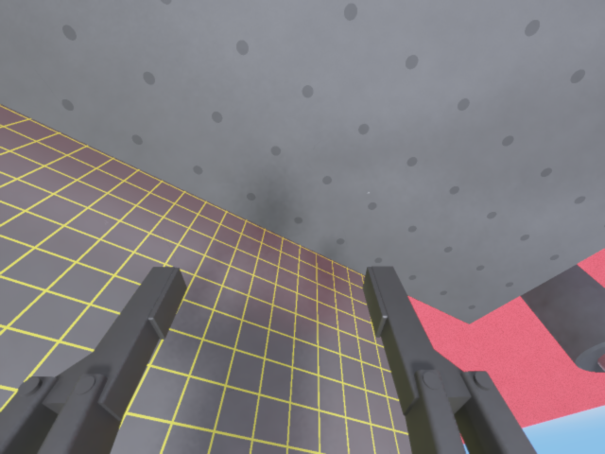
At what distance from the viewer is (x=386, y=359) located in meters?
0.313

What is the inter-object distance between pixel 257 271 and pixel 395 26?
255 mm

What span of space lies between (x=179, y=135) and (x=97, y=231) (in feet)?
0.430

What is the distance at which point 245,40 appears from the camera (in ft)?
0.505

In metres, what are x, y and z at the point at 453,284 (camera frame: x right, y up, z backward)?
(0.164, -0.062, -0.276)

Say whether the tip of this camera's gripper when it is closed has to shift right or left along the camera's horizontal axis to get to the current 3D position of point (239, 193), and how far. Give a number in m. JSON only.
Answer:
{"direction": "left", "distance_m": 0.041}

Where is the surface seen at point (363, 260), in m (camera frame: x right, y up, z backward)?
(0.062, -0.034, -0.259)

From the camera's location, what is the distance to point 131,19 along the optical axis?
150 mm

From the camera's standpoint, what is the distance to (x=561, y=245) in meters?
0.239

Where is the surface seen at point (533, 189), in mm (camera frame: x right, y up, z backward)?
(188, 30, -206)

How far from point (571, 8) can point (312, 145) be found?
0.530 feet

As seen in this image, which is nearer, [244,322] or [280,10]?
[280,10]

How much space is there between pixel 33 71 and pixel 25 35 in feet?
0.067

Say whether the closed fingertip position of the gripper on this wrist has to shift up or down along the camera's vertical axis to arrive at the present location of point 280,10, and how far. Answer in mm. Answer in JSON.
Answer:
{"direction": "up", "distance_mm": 147}

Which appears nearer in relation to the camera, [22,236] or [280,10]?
[280,10]

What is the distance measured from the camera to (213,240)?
11.90 inches

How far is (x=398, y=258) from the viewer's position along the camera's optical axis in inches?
10.08

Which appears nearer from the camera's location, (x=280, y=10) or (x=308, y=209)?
(x=280, y=10)

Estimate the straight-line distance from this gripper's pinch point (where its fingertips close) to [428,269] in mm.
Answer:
207

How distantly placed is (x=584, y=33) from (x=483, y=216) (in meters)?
0.128

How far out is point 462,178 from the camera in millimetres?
202

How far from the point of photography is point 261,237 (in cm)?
35.2

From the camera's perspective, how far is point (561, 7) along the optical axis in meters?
0.140

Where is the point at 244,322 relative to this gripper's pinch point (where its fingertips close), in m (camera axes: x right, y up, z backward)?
(-0.045, -0.071, -0.134)

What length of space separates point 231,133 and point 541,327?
2.508m
